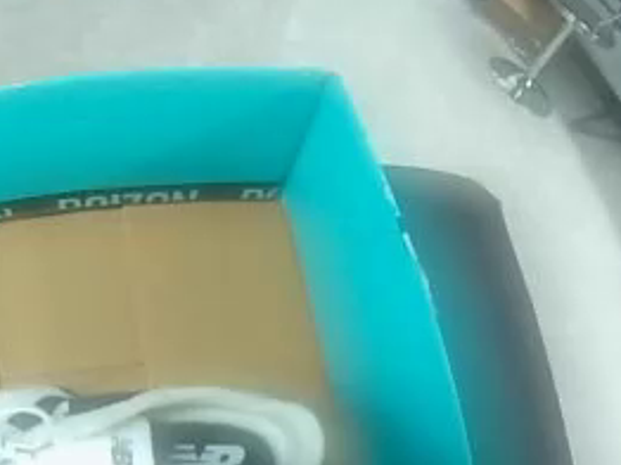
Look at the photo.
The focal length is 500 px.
Looking at this photo, is the point at [536, 217] or the point at [202, 193] farther from where the picture was taken? Reply in plain English.
The point at [536, 217].
Range to the point at [551, 295]? Roughly is fine. Reply in plain English.
Around 1.6 m.
Which one is farther, camera-wise: the point at [574, 271] or the point at [252, 383]? Reply in plain English.
The point at [574, 271] is more distant.
Which is the more distant of the point at [299, 10] and the point at [413, 349]? Reply in plain English.
Looks like the point at [299, 10].
